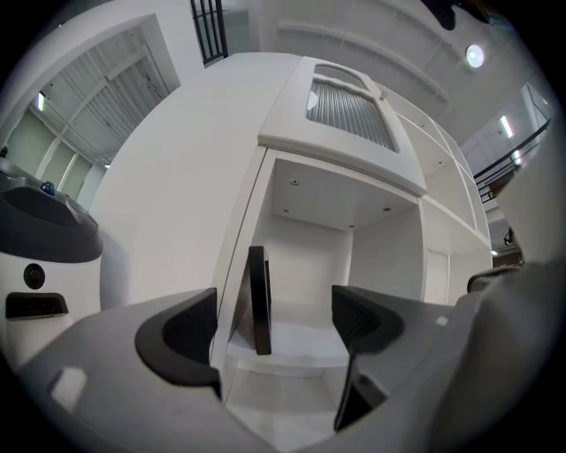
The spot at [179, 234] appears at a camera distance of 37.8 centimetres.
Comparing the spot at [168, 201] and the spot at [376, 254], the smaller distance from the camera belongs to the spot at [376, 254].
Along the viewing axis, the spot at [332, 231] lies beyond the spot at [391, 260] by 18.6 centimetres.
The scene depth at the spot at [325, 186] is 20.6 centimetres.
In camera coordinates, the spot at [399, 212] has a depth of 20.5 centimetres.
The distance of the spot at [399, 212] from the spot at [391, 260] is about 9.3 centimetres.
